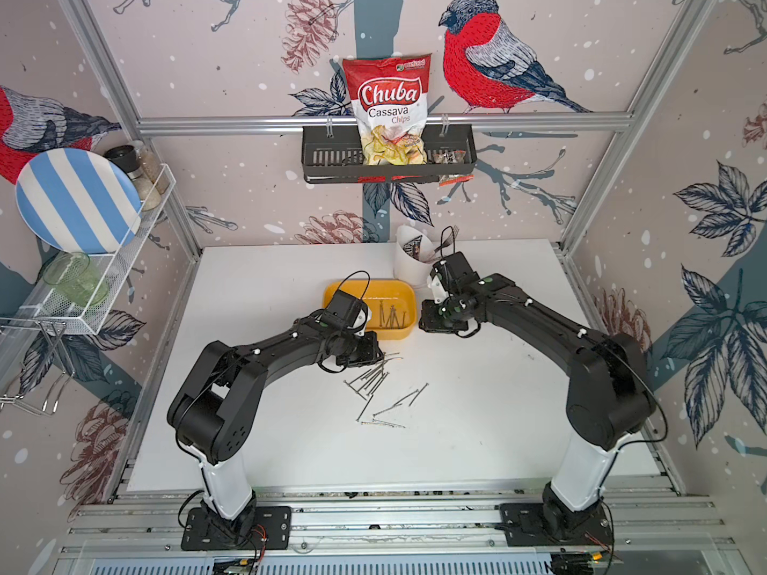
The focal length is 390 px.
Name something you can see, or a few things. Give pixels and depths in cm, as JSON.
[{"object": "steel nail bottom", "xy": [379, 422], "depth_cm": 88.9}, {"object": "dark lid spice jar", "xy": [133, 158], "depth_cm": 80.1}, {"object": "green glass bowl", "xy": [70, 273], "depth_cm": 70.1}, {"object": "blue white striped plate", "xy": [78, 200], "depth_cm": 74.0}, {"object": "steel nail long diagonal", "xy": [395, 404], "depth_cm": 91.2}, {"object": "red Chuba chips bag", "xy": [389, 94], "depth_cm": 81.4}]
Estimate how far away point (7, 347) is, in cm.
59.5
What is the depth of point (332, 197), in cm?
117.1
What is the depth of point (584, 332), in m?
0.527
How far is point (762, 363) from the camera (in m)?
0.672
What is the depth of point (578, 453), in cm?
57.3
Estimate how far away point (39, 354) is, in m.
0.703
